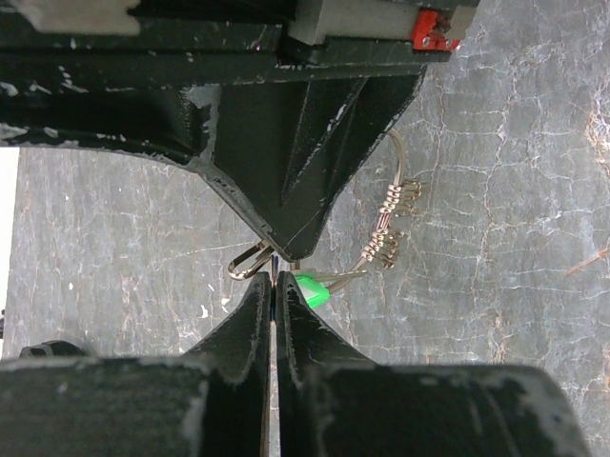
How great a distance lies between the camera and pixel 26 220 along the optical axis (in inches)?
19.14

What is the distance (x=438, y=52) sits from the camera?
0.095 metres

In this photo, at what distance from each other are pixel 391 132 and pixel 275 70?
19.0 centimetres

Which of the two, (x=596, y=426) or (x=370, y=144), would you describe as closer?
(x=370, y=144)

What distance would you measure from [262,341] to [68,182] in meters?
0.437

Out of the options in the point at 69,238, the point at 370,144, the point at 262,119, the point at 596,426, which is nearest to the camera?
the point at 262,119

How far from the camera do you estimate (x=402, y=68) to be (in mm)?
92

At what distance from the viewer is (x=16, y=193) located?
499mm

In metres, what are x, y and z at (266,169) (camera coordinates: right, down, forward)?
(-0.011, -0.016, 0.112)

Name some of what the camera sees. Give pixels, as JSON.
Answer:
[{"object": "green key", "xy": [311, 290]}, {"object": "keyring", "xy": [249, 262]}]

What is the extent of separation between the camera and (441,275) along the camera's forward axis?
241mm

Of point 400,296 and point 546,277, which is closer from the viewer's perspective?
point 546,277

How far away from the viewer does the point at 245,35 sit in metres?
0.066

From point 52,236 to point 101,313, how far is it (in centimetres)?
12.2

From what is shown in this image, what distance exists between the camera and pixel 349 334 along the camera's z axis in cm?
27.1

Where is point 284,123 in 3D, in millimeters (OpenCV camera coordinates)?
(-5, -27, 105)

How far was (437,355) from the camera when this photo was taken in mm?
242
